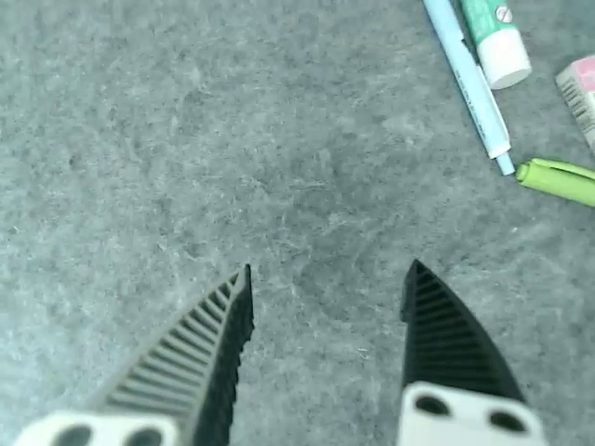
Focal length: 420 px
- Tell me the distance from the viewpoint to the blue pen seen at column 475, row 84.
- Roughly 8.1 in
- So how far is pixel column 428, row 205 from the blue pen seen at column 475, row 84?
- Roughly 2.6 in
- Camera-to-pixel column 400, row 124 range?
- Roughly 8.2 in
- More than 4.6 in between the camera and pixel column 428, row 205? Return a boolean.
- True
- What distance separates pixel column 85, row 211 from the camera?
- Roughly 8.0 in
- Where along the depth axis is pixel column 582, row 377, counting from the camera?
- Roughly 7.2 in
